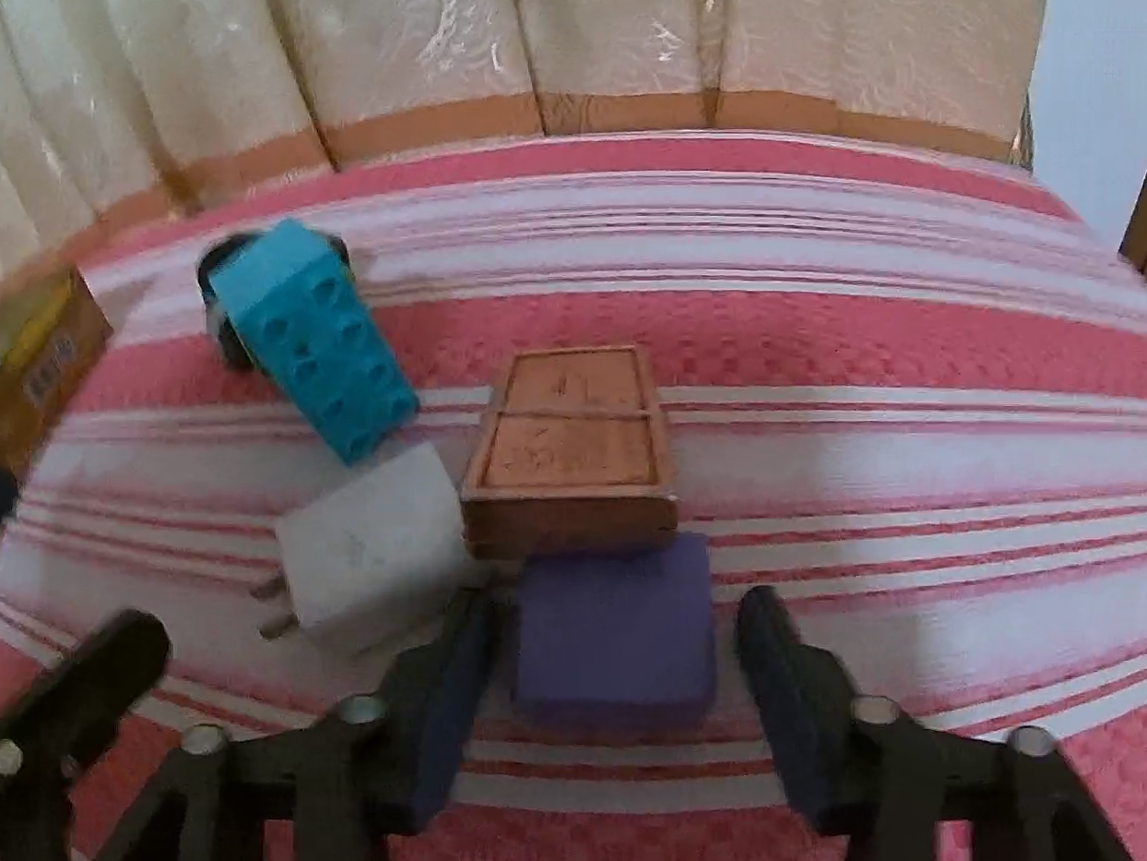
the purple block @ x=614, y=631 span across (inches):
1.5
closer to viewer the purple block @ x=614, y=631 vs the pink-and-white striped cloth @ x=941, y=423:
purple block
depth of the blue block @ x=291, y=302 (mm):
119
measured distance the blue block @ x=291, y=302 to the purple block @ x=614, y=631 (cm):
10.7
